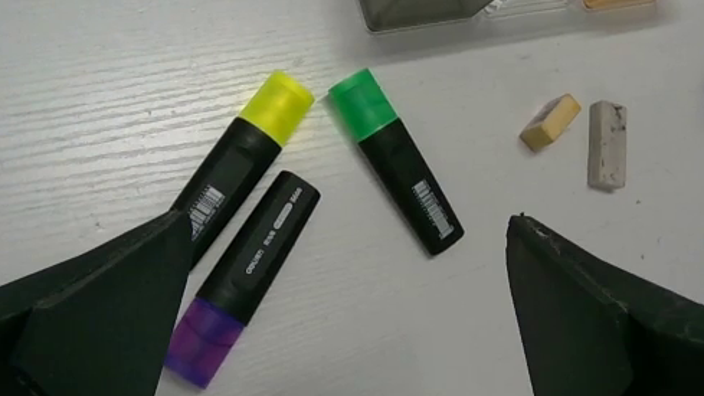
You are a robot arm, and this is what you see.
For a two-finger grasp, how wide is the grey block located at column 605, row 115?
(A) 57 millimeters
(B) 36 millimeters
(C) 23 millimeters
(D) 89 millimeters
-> C
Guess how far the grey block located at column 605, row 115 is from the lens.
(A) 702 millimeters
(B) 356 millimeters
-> B
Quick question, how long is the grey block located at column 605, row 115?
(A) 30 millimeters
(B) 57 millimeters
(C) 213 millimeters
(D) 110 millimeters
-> B
